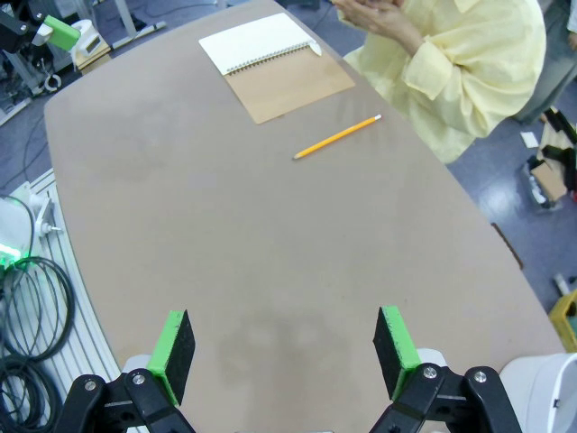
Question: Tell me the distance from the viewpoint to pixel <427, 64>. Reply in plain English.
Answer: Roughly 0.494 meters.

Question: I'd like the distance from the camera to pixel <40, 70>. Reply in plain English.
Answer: I'd estimate 1.603 meters.

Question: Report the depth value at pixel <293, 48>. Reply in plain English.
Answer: Roughly 0.597 meters.

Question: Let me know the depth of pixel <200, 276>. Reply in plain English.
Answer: Pixel <200, 276> sits about 0.437 meters away.

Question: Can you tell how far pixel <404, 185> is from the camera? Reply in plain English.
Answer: The depth is 0.496 meters.

